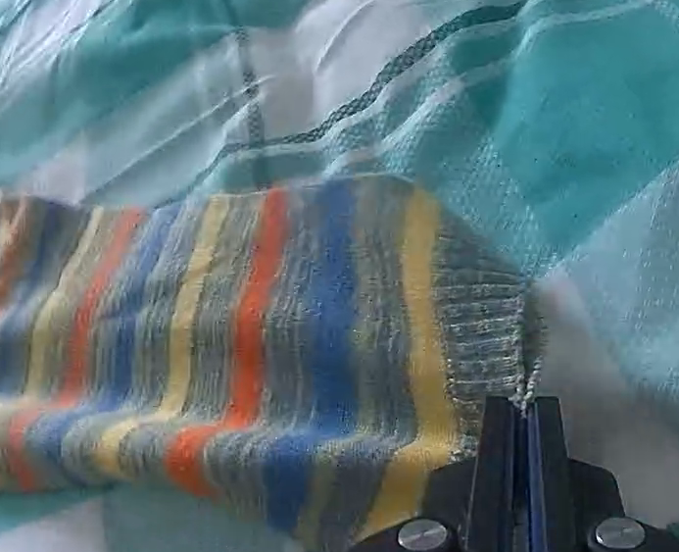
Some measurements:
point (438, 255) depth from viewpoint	15.0 centimetres
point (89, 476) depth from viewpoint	17.8 centimetres
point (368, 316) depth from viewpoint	14.9 centimetres
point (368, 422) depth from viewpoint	14.2 centimetres
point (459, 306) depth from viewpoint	14.2 centimetres
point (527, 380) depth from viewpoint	13.1 centimetres
